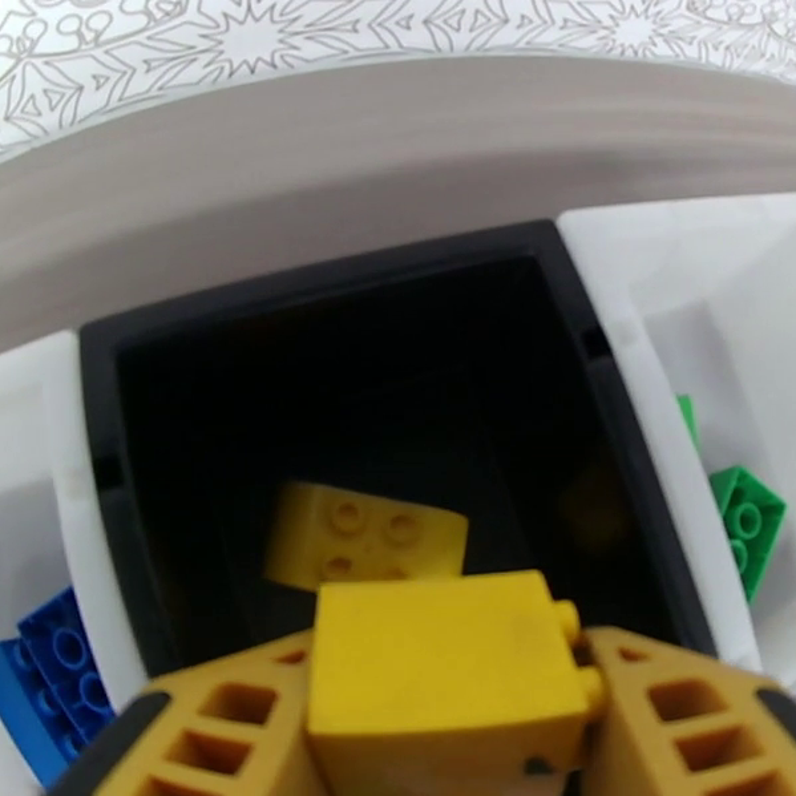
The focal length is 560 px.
Question: What left-right shift would put the TCP in line with the blue lego at (x=33, y=665)? Round it.
Answer: Left: 13 cm

Question: What left-right shift would put the TCP in line with the green lego at (x=743, y=526)? Round it.
Answer: Right: 11 cm

Question: What left-right shift would put the TCP in line with the black container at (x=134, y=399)? Round it.
Answer: Left: 7 cm

Question: Are the gripper fingertips closer than 6.8 cm to the yellow lego at (x=440, y=691)? Reply YES or NO.
Answer: YES

Question: Operator here: in the gripper camera, should I jog up or down to aim at the blue lego at (x=33, y=665)?
Answer: Down

Question: How far should the end effector advance along its axis to be level with the green lego at (x=743, y=526)? Round it.
Answer: ~8 cm

Question: Is the black container still farther away than 6 cm along the line the tool tip is pointing? Reply YES or NO.
Answer: NO

